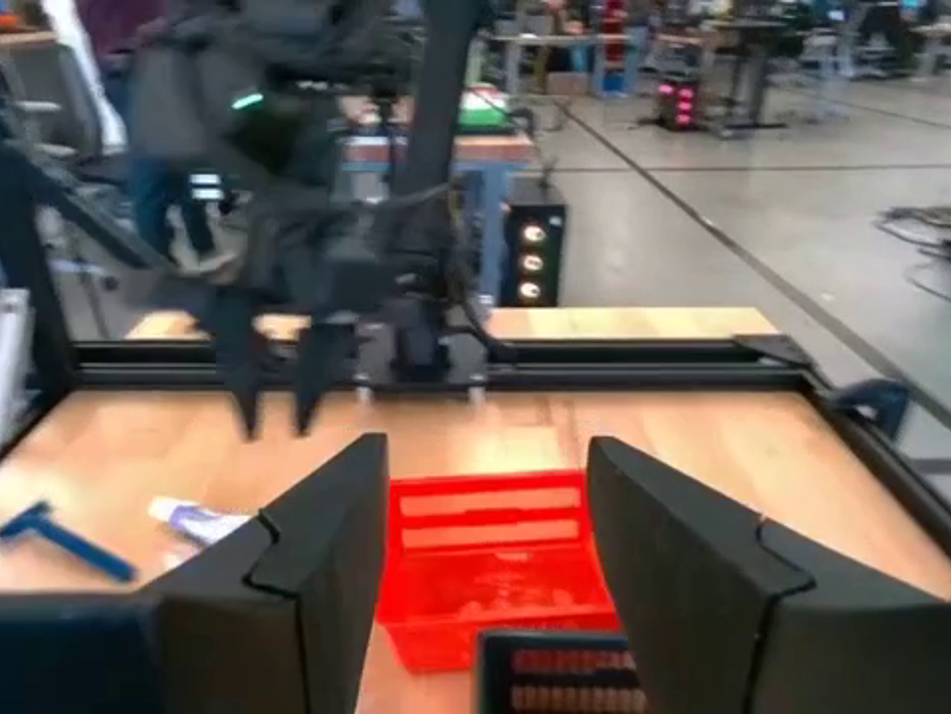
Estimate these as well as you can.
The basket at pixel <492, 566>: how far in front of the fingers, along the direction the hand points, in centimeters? about 25.1 cm
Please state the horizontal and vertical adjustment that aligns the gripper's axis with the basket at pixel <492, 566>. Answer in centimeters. right by 2.7 cm; down by 22.3 cm
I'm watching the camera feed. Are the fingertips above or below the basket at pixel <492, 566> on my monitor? above
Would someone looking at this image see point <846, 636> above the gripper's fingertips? no
